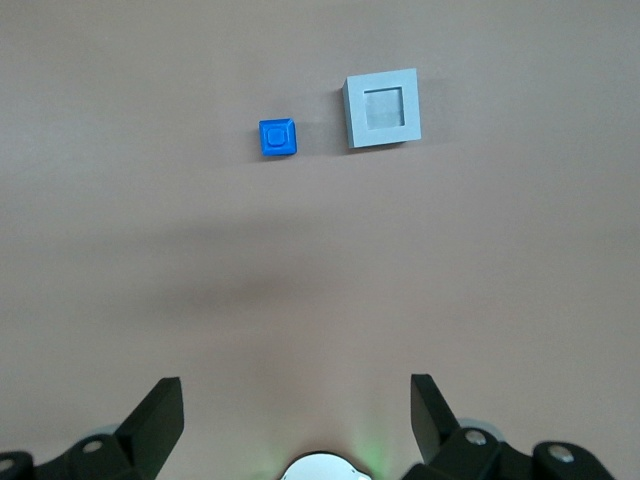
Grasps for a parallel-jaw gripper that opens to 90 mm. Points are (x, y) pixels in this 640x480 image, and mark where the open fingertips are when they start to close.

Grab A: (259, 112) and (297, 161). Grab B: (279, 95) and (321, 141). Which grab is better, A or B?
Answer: A

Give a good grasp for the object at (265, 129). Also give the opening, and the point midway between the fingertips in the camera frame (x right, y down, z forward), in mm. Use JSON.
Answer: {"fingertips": [[254, 138], [302, 136]], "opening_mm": 67, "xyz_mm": [-64, -145, 540]}

